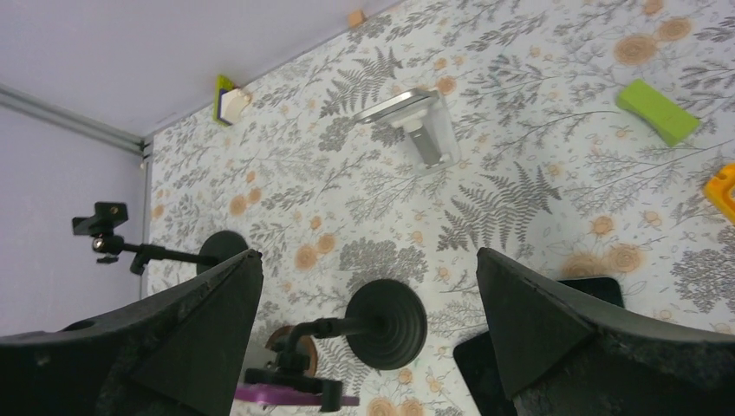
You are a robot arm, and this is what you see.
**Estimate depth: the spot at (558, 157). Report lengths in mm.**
439 millimeters or so.

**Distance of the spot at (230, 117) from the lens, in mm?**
It's roughly 702 millimeters from the lens.

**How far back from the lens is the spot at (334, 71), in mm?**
630 millimeters from the camera.

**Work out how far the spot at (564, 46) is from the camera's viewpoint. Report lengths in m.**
Around 0.464 meters.

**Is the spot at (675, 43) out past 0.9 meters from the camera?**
no

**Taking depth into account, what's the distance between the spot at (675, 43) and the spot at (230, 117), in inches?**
About 26.3 inches, straight-line.

